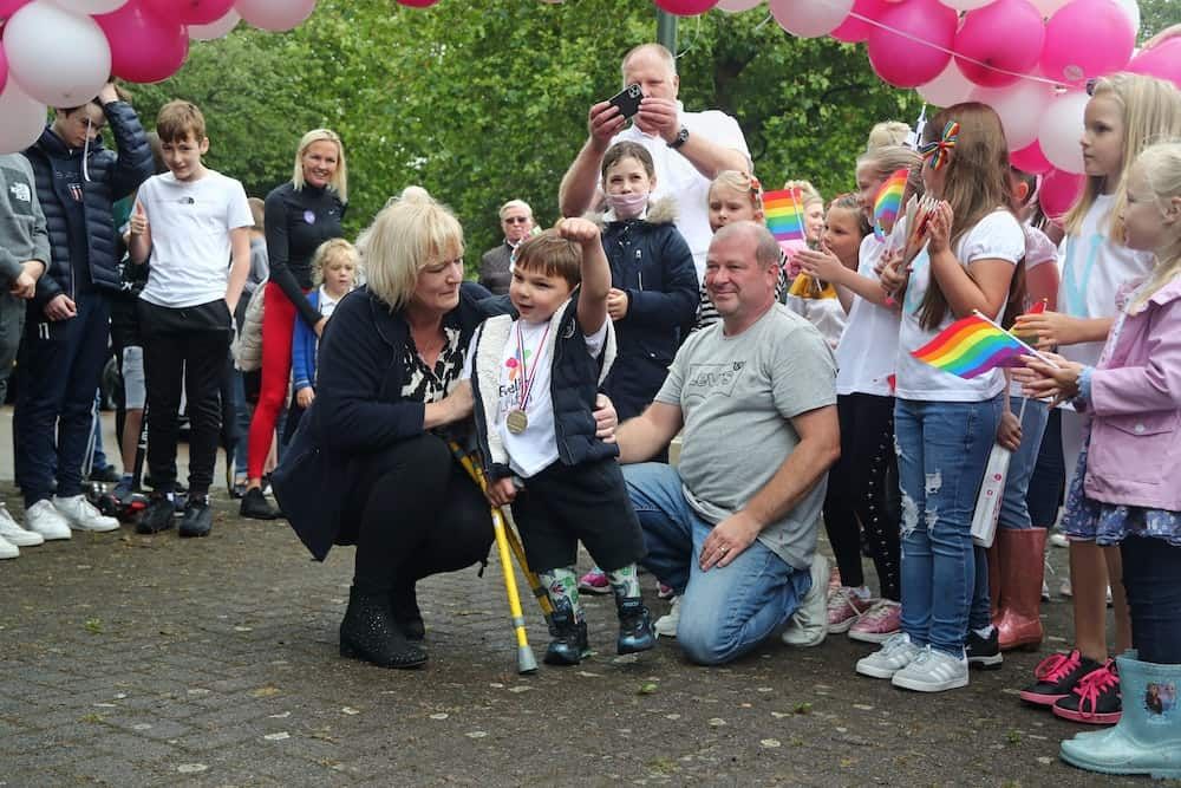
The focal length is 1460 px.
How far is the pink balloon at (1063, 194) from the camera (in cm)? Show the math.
Opposite edges: (1054, 170), (1054, 218)
Physical size ≈ 20.0 cm
Size in the image = 218 - 170 = 48 px
Depth = focal length · physical size / size in the image = 1460 · 20.0 / 48 = 608.3 cm
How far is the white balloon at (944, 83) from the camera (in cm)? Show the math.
Opposite edges: (924, 101), (961, 71)
Physical size ≈ 19.4 cm
Size in the image = √((961 - 924)² + (101 - 71)²) = 48 px
Depth = focal length · physical size / size in the image = 1460 · 19.4 / 48 = 590.1 cm
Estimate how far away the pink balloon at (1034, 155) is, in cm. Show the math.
Opposite edges: (1028, 144), (1045, 173)
Physical size ≈ 13.6 cm
Size in the image = √((1045 - 1028)² + (173 - 144)²) = 34 px
Depth = focal length · physical size / size in the image = 1460 · 13.6 / 34 = 584.0 cm
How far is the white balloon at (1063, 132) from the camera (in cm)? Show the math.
Opposite edges: (1067, 91), (1061, 170)
Physical size ≈ 30.6 cm
Size in the image = √((1067 - 1061)² + (170 - 91)²) = 79 px
Depth = focal length · physical size / size in the image = 1460 · 30.6 / 79 = 565.5 cm
